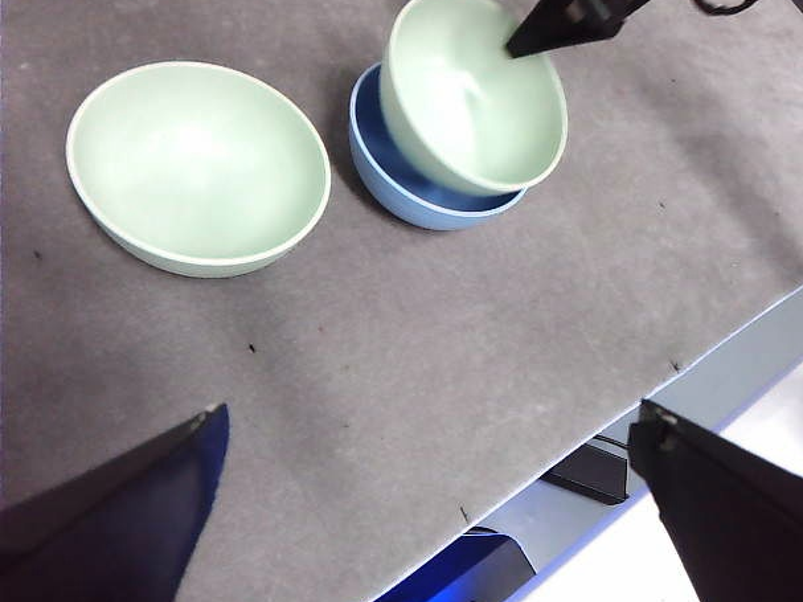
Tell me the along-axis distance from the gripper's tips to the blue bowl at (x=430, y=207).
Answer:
10.4 inches
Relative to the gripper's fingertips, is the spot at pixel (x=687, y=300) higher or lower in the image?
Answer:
higher
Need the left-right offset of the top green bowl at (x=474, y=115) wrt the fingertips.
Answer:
1.3 inches right
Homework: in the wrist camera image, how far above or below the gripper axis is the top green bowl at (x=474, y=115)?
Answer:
1.7 inches up
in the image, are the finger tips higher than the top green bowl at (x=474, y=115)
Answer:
no
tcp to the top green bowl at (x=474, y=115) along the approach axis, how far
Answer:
14.6 inches
